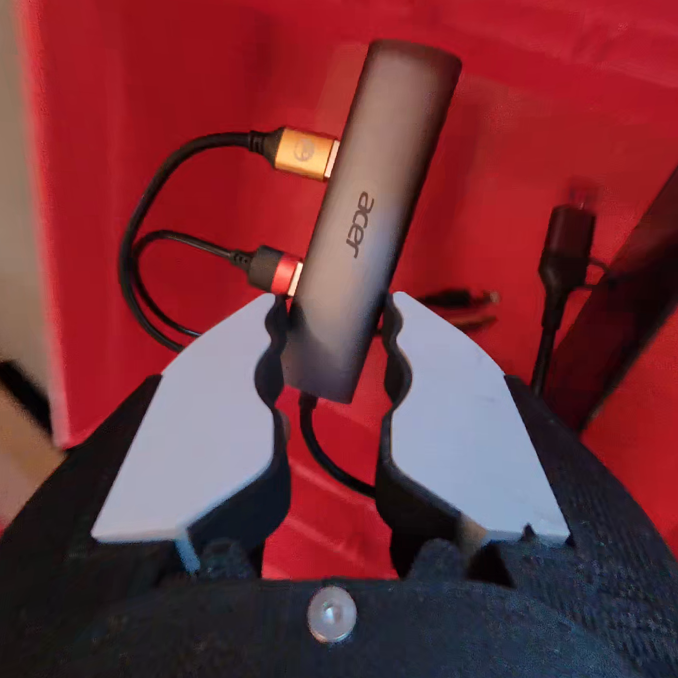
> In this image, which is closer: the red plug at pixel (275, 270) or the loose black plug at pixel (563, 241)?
the red plug
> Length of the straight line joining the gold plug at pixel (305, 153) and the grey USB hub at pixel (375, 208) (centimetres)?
around 3.1 cm
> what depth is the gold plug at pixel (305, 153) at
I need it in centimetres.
around 13.2 cm
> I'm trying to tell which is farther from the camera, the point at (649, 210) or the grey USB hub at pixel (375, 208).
the point at (649, 210)
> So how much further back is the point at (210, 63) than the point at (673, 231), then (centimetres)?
around 4.6 cm
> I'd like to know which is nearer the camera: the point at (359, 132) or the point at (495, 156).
the point at (359, 132)
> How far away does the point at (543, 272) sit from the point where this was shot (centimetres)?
around 17.2 cm
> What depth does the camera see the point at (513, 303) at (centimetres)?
around 19.1 cm
